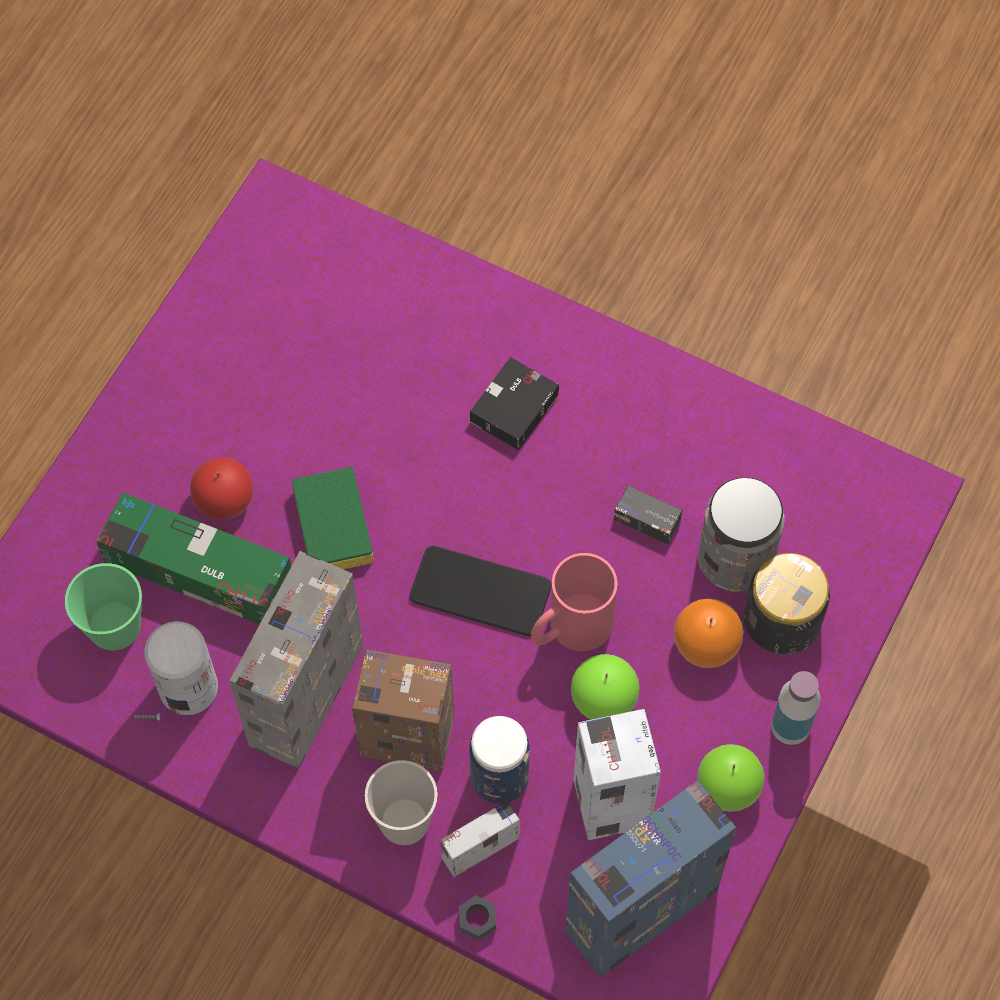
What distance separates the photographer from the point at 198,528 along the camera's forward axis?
2629 mm

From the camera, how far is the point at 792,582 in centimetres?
256.3

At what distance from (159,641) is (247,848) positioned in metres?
0.751

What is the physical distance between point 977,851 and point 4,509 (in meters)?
1.465

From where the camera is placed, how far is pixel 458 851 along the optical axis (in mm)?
2462

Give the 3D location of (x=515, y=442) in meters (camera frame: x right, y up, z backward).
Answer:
(0.018, 0.067, -2.724)

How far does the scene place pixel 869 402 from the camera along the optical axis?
3.471 meters

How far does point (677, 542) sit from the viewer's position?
2.688m

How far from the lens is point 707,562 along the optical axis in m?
2.630

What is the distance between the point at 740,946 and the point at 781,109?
1.346 meters

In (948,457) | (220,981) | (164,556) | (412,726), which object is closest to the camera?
(412,726)

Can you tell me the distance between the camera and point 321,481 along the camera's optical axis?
268.7 centimetres

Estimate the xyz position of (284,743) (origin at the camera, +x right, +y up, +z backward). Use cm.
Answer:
(-23.2, -26.2, -251.1)

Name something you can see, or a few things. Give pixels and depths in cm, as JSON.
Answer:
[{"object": "phone", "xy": [480, 590], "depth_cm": 265.5}, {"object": "jar", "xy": [786, 603], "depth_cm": 255.3}]

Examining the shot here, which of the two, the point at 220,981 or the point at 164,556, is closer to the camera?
the point at 164,556

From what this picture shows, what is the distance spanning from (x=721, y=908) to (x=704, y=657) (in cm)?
27.4

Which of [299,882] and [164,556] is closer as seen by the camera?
[164,556]

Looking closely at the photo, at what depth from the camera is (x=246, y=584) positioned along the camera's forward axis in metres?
2.600
